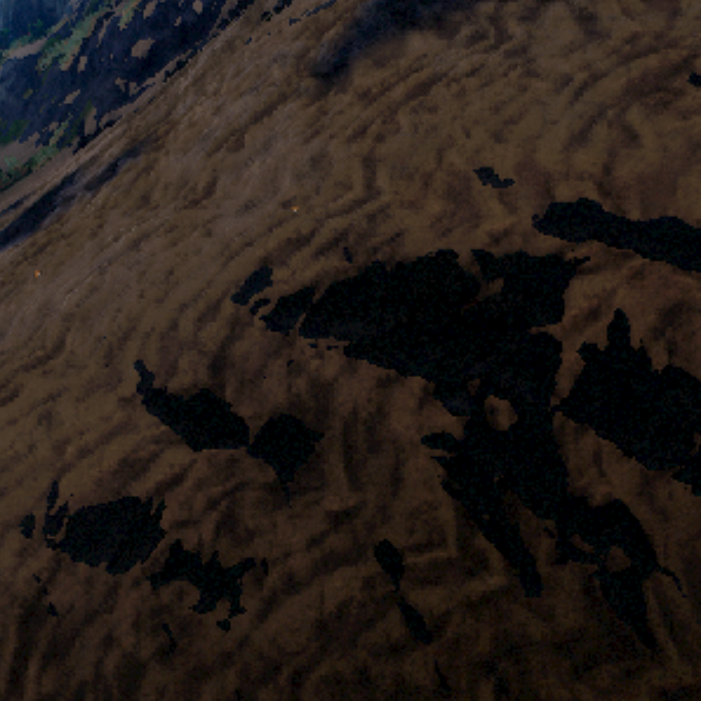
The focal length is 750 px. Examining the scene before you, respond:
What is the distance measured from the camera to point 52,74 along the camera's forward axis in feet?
61.9

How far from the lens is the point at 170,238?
4.85 m

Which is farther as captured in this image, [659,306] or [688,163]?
[688,163]

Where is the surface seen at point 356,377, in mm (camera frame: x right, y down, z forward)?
(30, 147, 3454)

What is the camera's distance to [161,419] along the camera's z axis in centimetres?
371

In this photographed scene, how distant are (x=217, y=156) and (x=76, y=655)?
11.9 ft

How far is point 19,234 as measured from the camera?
7.24 meters

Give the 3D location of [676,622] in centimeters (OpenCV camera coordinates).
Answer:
(111, 92, 240)

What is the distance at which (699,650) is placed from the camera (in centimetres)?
232

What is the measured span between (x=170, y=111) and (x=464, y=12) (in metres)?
3.24

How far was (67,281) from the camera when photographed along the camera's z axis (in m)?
5.24

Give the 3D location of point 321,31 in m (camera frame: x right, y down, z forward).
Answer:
(-0.22, -2.39, 6.44)

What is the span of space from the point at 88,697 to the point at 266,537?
3.14 feet

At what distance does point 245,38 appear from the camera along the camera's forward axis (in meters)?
7.78

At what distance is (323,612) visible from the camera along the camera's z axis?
281 centimetres

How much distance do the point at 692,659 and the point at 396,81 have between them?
3926 millimetres

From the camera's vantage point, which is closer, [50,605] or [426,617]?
[426,617]

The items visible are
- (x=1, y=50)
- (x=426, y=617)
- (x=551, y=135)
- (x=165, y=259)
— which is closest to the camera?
(x=426, y=617)

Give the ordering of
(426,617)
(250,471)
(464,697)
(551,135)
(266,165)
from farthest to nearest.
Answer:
(266,165) → (551,135) → (250,471) → (426,617) → (464,697)

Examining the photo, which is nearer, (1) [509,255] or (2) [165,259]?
(1) [509,255]

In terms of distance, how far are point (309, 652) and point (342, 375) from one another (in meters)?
1.28

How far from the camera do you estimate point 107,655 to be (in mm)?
2947

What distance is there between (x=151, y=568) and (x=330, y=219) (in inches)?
79.3
